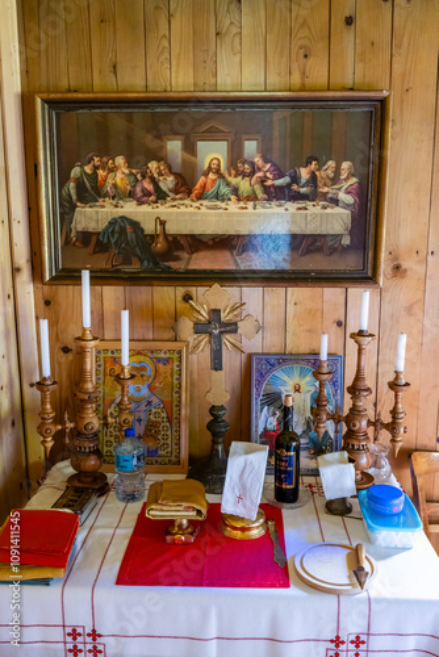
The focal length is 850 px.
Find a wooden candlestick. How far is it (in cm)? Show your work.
Position in the image: (360, 413)
Edges: (352, 333), (368, 486)
Size in pixels = √((368 - 352)² + (486 - 333)²) = 154 px
Real size ≈ 43.0 cm
Depth = focal length × real size / size in pixels = 850 × 43.0 / 154 = 237.3 cm
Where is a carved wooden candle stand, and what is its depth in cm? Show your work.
Position in the image: (82, 422)
Edges: (82, 486), (83, 329)
Size in pixels = √((83 - 82)² + (486 - 329)²) = 157 px
Real size ≈ 45.0 cm
Depth = focal length × real size / size in pixels = 850 × 45.0 / 157 = 243.6 cm
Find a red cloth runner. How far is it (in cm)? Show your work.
Position in the image: (203, 556)
Edges: (124, 556), (287, 565)
Size in pixels = √((287 - 124)² + (565 - 556)²) = 163 px
Real size ≈ 40.7 cm
Depth = focal length × real size / size in pixels = 850 × 40.7 / 163 = 212.2 cm
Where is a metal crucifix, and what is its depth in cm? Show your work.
Position in the image: (217, 334)
Edges: (212, 492), (217, 287)
Size in pixels = √((217 - 212)² + (492 - 287)²) = 205 px
Real size ≈ 60.5 cm
Depth = focal length × real size / size in pixels = 850 × 60.5 / 205 = 250.9 cm
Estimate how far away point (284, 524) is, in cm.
227.0
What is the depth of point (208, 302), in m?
2.502
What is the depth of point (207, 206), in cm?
249.9
